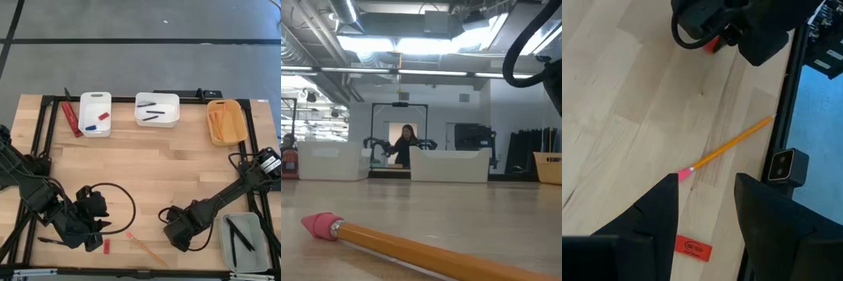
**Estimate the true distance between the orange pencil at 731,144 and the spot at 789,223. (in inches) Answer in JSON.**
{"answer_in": 12.3}

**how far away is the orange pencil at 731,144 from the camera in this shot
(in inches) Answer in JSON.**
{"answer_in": 14.8}

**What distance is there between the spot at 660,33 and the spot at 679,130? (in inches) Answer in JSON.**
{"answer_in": 6.5}

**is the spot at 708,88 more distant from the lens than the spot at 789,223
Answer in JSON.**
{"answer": true}

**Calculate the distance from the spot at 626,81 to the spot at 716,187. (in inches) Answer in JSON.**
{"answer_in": 7.8}

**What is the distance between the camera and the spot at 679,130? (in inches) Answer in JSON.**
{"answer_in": 14.2}

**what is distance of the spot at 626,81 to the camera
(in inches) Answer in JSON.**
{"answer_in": 14.0}

